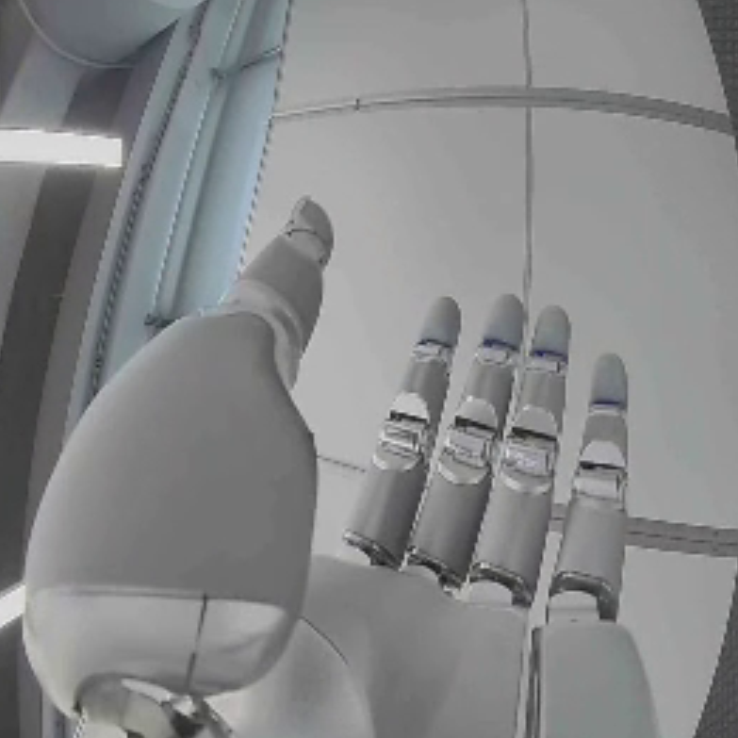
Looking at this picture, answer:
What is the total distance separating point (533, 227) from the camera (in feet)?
2.96

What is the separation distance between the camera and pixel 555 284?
0.87 meters

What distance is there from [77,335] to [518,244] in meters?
1.75

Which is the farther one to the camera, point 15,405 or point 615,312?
point 15,405

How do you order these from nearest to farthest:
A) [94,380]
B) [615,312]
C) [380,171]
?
1. [615,312]
2. [380,171]
3. [94,380]

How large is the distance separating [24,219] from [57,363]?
0.62 m

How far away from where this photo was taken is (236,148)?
168.0cm

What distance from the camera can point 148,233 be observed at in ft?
5.41

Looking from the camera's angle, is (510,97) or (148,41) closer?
(510,97)

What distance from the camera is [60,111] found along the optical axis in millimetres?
1448

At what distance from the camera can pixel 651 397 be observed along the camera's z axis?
76.8cm

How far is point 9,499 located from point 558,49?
270.1cm

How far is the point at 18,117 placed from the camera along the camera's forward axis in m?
1.25

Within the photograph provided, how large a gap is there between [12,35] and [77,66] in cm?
40.9

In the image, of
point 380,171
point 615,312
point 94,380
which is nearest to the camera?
point 615,312

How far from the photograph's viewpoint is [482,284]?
921 mm

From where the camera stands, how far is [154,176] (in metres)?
1.62

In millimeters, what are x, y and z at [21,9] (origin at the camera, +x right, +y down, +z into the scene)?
(-1774, -1503, 1120)

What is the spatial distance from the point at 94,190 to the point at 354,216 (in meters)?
1.50

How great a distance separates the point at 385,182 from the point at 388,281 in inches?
9.68

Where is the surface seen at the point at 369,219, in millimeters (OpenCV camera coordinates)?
(3, -338, 1055)

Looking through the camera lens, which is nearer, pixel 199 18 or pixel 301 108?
pixel 301 108

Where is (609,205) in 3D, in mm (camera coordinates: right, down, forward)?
(604, -314, 830)
